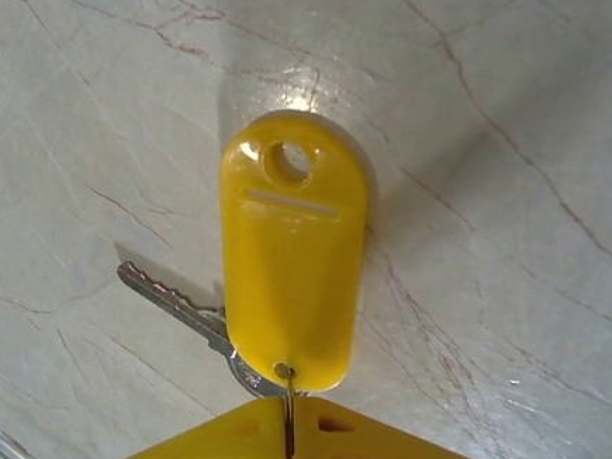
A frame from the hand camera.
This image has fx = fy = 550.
estimated 3D distance, the key seen at <175, 303> to point <196, 173>:
3.0 cm
the key seen at <175, 303> depth:
10.4 cm
point <99, 168> / point <232, 225> distance:
3.0 cm
estimated depth of point <99, 168>:
9.4 cm
point <269, 166> to point <17, 430> dist:
15.3 cm
farther one between point <65, 204> and point <17, 430>:
Point <17, 430>
